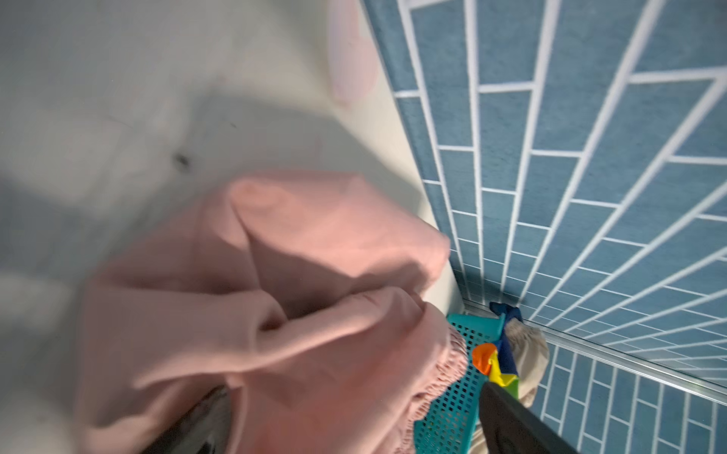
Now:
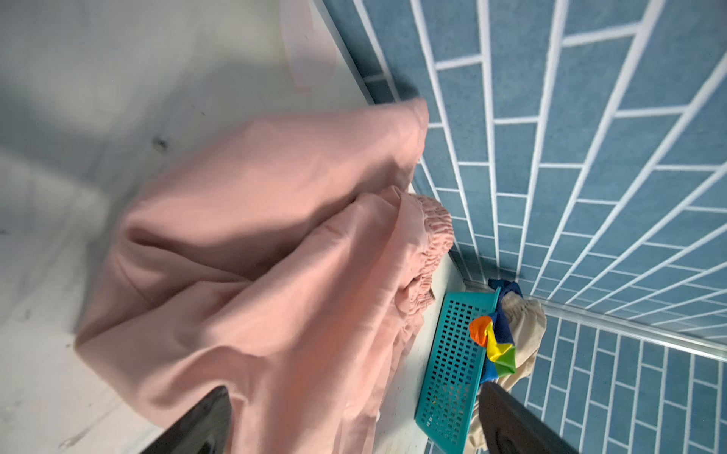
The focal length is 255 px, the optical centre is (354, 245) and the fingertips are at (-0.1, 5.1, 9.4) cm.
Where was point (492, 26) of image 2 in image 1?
[553, 54]
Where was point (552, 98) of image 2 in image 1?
[603, 135]
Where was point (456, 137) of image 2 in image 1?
[485, 163]
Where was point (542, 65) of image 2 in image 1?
[600, 100]
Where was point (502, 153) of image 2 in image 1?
[532, 184]
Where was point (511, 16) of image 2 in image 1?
[578, 46]
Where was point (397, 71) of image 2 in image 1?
[435, 90]
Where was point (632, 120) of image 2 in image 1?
[687, 166]
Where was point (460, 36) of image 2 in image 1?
[514, 60]
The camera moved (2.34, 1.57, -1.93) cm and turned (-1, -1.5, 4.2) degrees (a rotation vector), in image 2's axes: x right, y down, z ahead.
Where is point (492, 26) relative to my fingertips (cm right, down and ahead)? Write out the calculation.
Match in image 1: (553, 54)
Lens distortion: small
Corrected for the turn = (553, 54) rotated by (1, 1.5, -4.2) degrees = (552, 28)
Parallax in x = 552 − 492 = 60 px
Pixels from centre = 552 − 354 = 198 px
Depth = (focal length × move right − pixels from centre × move ahead) ÷ parallax = (255 × 2.34 − 198 × (-1.93)) ÷ 60 = (596.7 − (-382.14)) ÷ 60 = 978.84 ÷ 60 = 16.3 cm
Right of the camera ≈ 8.8 cm
Down from the camera ≈ -13.1 cm
From the fingertips = (right, down, depth) − fingertips = (8.8, -13.1, 16.3) − (-0.1, 5.1, 9.4) = (8.9, -18.2, 6.9) cm
Between the fingers? no
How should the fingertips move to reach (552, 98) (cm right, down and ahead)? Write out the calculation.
Match in image 1: (603, 135)
Lens distortion: small
Corrected for the turn = (603, 135) rotated by (1, 1.5, -4.2) degrees = (609, 108)
Parallax in x = 609 − 552 = 57 px
Pixels from centre = 609 − 354 = 255 px
Depth = (focal length × move right − pixels from centre × move ahead) ÷ parallax = (255 × 2.34 − 255 × (-1.93)) ÷ 57 = (596.7 − (-492.15)) ÷ 57 = 1088.85 ÷ 57 = 19.1 cm
Right of the camera ≈ 14.9 cm
Down from the camera ≈ -10.3 cm
From the fingertips = (right, down, depth) − fingertips = (14.9, -10.3, 19.1) − (-0.1, 5.1, 9.4) = (15.0, -15.4, 9.7) cm
Between the fingers? no
